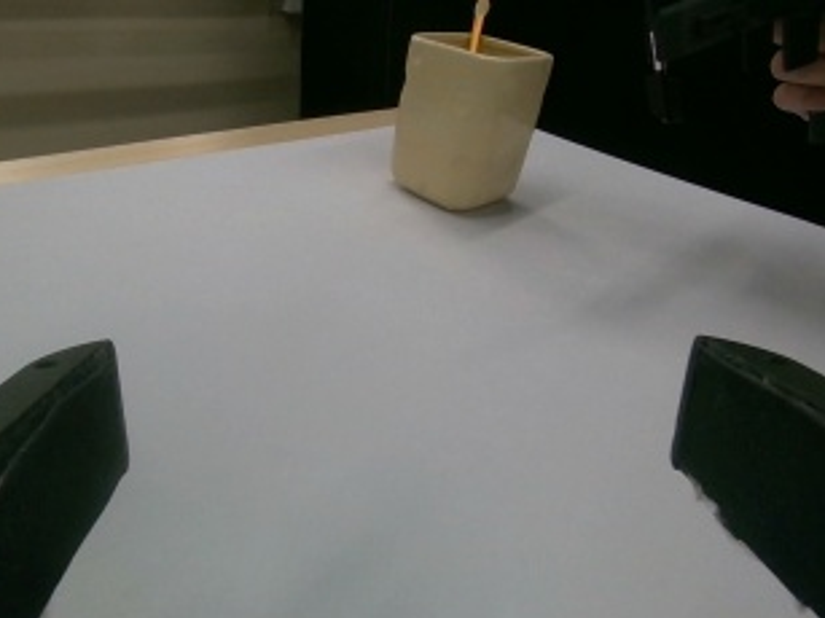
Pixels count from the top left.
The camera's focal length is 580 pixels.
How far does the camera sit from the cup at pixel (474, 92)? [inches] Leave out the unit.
15.0
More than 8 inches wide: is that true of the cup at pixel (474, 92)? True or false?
false
